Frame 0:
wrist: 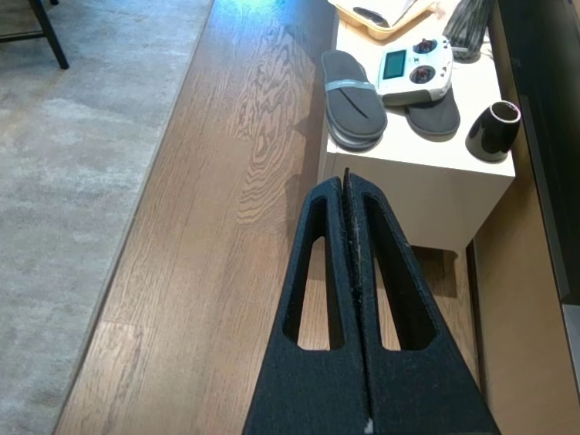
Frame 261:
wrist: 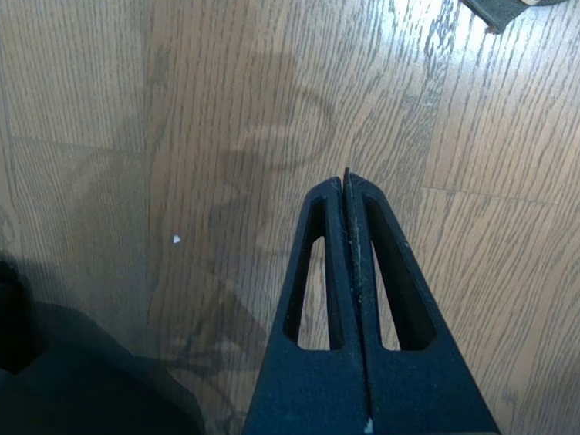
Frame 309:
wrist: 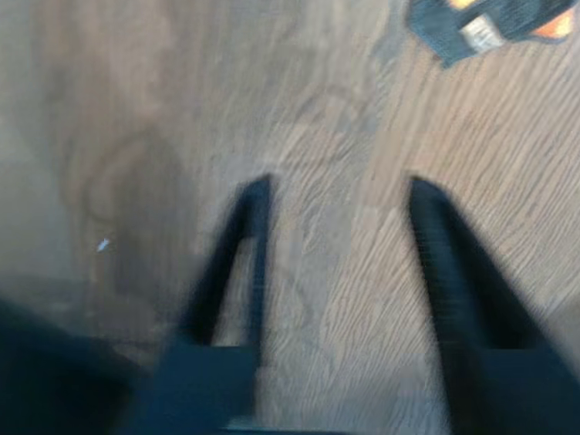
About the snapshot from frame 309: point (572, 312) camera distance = 0.52 m.
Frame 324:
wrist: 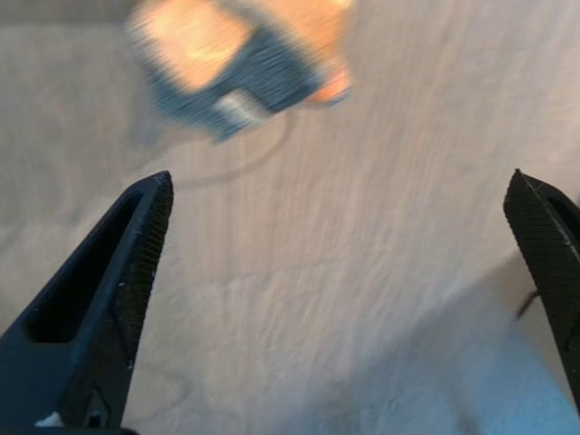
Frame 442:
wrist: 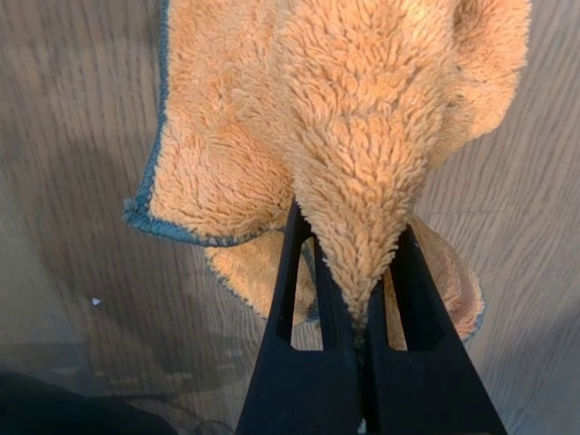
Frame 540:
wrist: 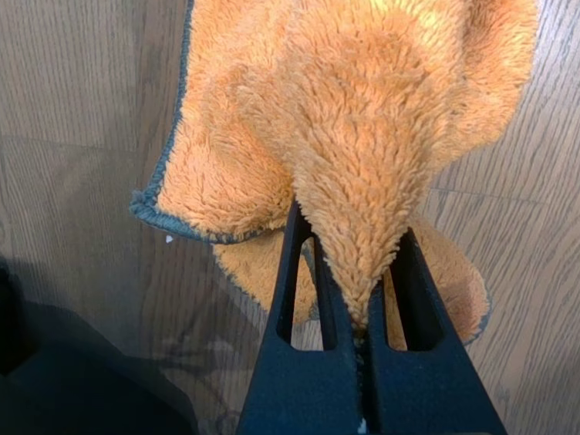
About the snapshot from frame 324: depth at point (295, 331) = 0.46 m.
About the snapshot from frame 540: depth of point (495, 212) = 0.46 m.
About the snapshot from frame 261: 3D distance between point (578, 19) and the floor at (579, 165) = 0.12 m.
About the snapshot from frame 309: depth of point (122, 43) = 0.35 m.
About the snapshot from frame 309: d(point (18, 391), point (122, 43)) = 0.34 m.
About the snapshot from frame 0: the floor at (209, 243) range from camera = 1.31 m.
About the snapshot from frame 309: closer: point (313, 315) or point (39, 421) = Point (39, 421).
